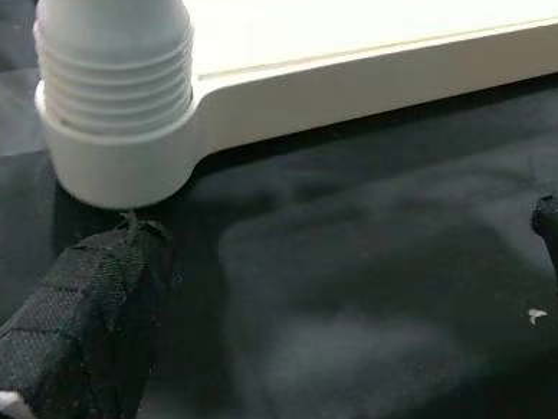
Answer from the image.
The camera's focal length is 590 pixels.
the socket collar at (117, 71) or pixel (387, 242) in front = The socket collar at (117, 71).
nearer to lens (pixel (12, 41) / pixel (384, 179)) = Pixel (384, 179).
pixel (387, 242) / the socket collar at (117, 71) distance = 11 centimetres.
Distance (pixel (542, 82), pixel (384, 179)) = 13 centimetres.
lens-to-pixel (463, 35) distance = 26 centimetres.
